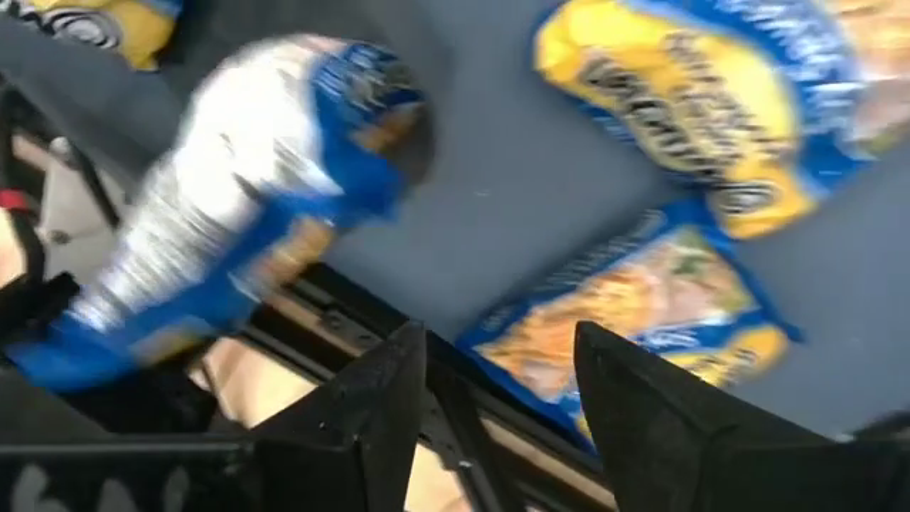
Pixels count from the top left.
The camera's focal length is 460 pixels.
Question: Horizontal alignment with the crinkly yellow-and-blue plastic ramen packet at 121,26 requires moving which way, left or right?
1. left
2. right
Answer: 1.

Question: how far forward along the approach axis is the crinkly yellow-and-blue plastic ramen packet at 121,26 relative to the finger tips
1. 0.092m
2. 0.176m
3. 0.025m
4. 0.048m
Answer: 1.

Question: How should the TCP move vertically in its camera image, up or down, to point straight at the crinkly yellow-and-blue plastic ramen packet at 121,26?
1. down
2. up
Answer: 2.

